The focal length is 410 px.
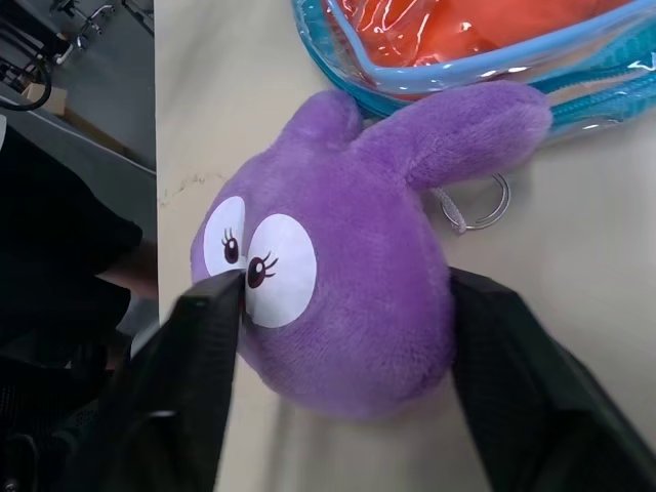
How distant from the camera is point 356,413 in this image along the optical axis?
9.0 cm

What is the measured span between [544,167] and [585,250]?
1.13 inches

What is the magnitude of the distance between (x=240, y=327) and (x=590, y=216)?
0.097 metres

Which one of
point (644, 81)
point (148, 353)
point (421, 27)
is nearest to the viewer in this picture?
point (148, 353)

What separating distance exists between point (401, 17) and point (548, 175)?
74 mm

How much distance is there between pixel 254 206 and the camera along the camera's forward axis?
4.19 inches

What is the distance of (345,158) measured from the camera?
0.101 meters

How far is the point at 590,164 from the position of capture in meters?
0.111

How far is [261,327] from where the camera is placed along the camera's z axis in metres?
0.095

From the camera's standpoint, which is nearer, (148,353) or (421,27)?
(148,353)

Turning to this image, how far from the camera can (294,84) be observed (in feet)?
0.660

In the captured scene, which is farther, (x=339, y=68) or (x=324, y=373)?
(x=339, y=68)

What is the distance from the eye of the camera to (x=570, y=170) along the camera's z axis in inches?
4.49

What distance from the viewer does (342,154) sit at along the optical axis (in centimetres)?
10.3

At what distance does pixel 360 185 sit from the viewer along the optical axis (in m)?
0.095

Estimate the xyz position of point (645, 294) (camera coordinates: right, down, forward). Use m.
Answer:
(0.076, 0.012, 0.093)

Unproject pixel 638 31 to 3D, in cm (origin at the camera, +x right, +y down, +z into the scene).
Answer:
(7.5, -5.1, 9.5)

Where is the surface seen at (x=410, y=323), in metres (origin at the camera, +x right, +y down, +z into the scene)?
(0.018, 0.016, 0.084)

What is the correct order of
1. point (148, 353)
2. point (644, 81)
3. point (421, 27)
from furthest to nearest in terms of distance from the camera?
1. point (421, 27)
2. point (644, 81)
3. point (148, 353)

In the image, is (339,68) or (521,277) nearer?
(521,277)

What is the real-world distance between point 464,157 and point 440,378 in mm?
50

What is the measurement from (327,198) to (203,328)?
4.0 centimetres

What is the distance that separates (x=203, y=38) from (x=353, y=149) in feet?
0.824
